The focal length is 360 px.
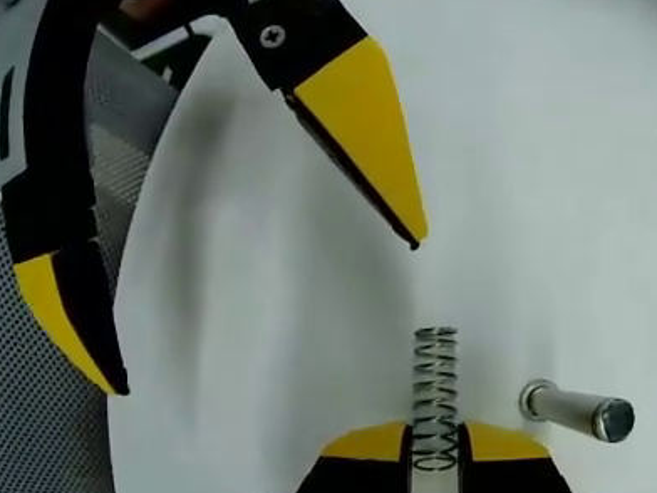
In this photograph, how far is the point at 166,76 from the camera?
21.3 cm

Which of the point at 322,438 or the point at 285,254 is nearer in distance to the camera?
the point at 322,438

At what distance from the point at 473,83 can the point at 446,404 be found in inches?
5.92

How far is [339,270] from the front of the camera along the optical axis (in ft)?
0.45

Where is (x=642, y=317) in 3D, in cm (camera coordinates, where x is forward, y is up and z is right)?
(10.2, -2.8, 12.7)

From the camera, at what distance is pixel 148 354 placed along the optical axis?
0.15 meters

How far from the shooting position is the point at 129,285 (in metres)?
0.16

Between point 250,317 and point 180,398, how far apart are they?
51mm

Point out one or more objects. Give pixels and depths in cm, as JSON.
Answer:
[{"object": "spring", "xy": [436, 386], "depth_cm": 11.3}, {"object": "metal pin", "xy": [577, 411], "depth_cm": 6.4}]

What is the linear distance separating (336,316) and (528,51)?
0.18 metres

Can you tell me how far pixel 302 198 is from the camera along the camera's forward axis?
6.01 inches

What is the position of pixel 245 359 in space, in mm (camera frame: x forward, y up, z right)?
(136, -44, -35)

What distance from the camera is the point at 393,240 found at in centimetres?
13.7

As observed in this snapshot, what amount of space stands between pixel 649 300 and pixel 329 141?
0.467ft

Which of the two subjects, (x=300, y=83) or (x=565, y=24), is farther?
(x=565, y=24)

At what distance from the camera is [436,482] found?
4.09 inches

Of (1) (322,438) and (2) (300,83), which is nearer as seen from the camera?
(2) (300,83)

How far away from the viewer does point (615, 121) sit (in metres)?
0.13
